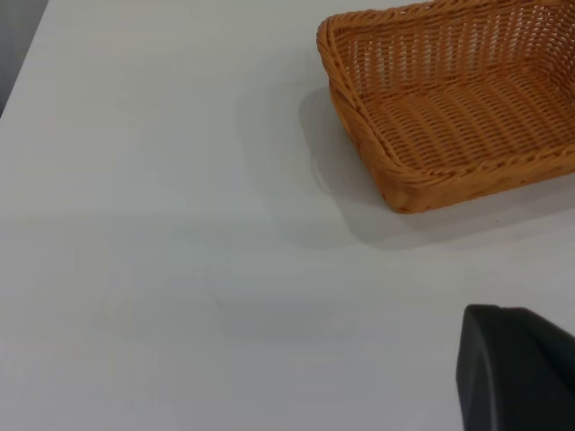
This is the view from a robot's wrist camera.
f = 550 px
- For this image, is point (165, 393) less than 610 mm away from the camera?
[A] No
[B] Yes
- [B] Yes
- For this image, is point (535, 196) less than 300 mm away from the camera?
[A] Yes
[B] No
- [B] No
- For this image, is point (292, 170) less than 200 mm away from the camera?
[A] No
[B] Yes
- [A] No
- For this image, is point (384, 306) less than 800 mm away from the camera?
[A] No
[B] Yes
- [B] Yes
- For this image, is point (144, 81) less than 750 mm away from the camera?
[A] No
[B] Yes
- [B] Yes
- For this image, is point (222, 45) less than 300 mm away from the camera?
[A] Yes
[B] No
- [B] No
